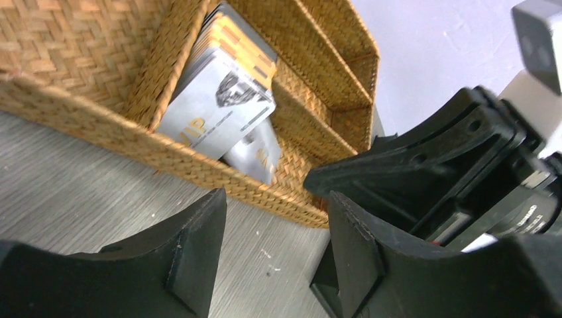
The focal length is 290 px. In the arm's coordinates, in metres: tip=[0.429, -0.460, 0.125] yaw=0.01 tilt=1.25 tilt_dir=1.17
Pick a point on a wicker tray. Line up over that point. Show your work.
Wicker tray: at (94, 54)
Going straight down, the gripper lands at: (173, 200)
Offset right in the image ≈ -0.064 m
Offset up in the image ≈ 0.088 m
Image right, in the arm's axes = (cos(yaw), sin(yaw)) = (cos(0.01), sin(0.01)) = (1.000, 0.010)
Image up, in the arm's axes = (-sin(yaw), cos(yaw)) = (-0.010, 1.000)
Move = offset right × image right + offset up × image up = -0.064 × (1.000, 0.010) + 0.088 × (-0.010, 1.000) = (-0.065, 0.087) m
New position = tip + move = (0.429, -0.460) + (-0.065, 0.087) = (0.364, -0.373) m
Distance to move = √((-0.065)² + 0.087²) = 0.109 m
Already lined up (within 0.02 m)? 0.109 ≥ 0.02, so no
